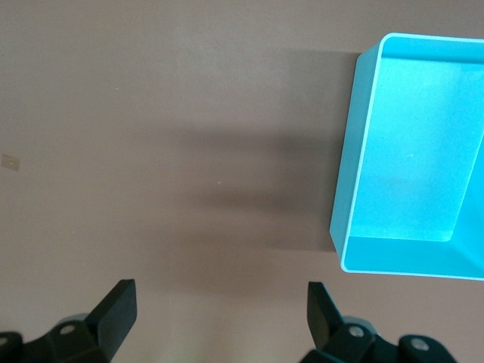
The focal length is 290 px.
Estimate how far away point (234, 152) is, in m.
0.481
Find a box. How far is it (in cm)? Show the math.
Location: (363, 151)
Endpoints: (405, 274), (420, 35)
Size in pixels = √((420 − 405)² + (274 − 35)²) = 239 px
Real size ≈ 32.4 cm
Distance = focal length × real size / size in pixels = 290 × 32.4 / 239 = 39.3 cm
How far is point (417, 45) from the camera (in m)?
0.373
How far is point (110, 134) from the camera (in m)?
0.475
